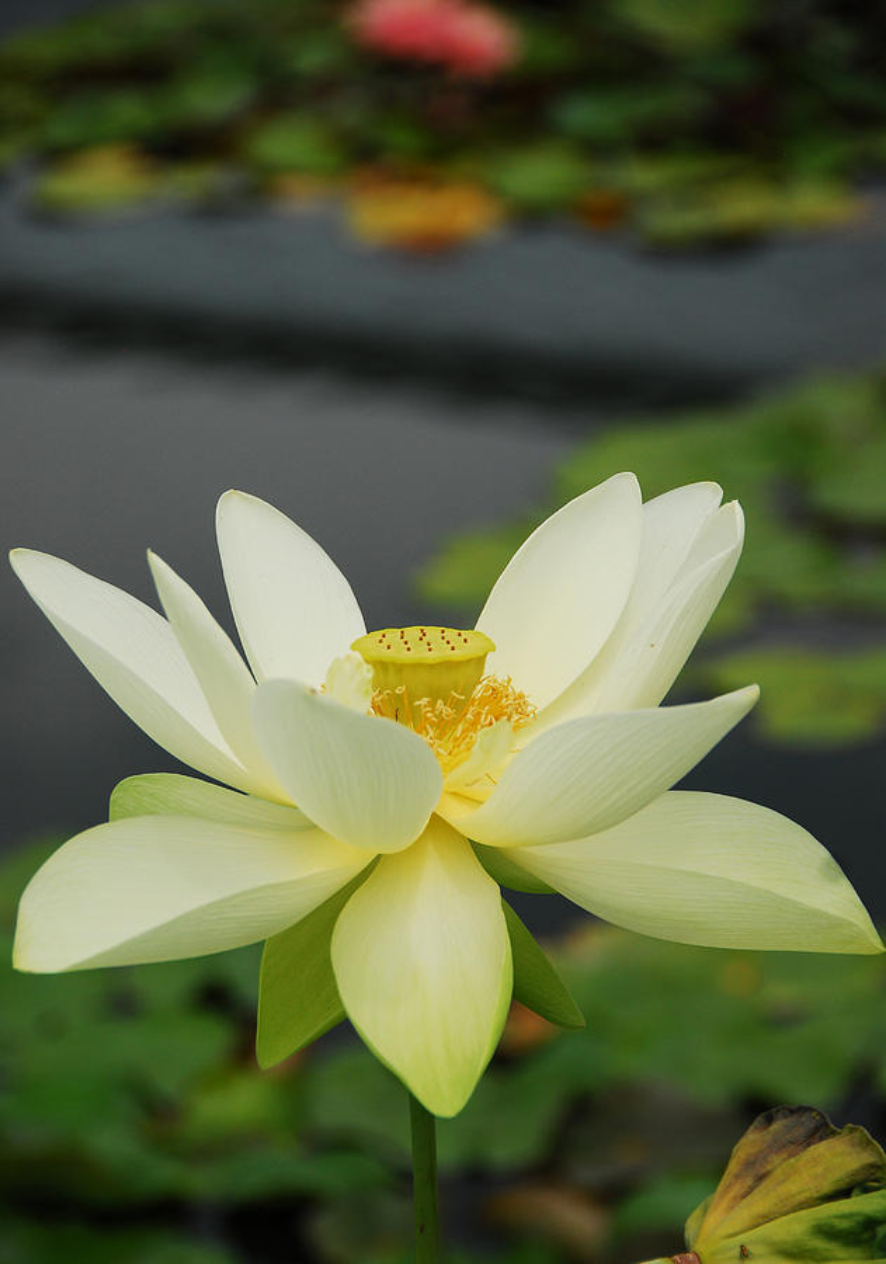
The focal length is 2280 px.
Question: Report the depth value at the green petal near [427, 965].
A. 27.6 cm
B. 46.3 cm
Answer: B

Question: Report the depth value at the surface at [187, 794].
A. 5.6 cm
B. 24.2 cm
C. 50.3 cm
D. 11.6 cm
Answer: C

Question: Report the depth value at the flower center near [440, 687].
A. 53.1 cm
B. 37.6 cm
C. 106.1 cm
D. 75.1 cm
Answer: A

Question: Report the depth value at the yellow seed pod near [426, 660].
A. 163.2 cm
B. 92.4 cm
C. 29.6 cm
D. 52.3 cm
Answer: D

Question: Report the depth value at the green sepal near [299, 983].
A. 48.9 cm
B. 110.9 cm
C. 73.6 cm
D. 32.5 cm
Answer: A

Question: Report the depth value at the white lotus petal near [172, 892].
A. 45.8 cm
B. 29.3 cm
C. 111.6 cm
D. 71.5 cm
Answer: A

